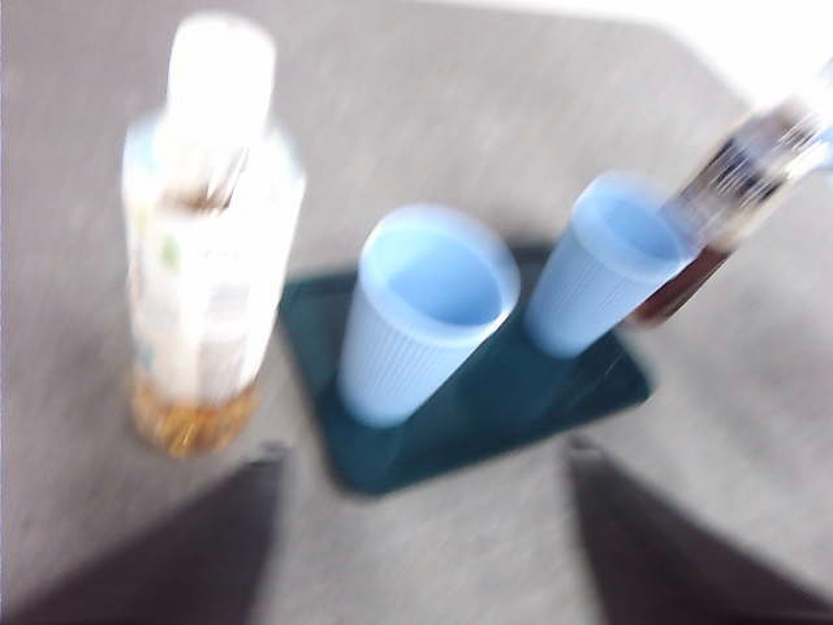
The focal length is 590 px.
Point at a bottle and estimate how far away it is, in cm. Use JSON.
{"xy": [212, 175], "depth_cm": 19.6}
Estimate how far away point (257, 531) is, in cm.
10.0
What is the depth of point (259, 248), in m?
0.22
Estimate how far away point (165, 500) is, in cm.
32.1
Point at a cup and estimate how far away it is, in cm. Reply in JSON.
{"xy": [437, 285], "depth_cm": 35.8}
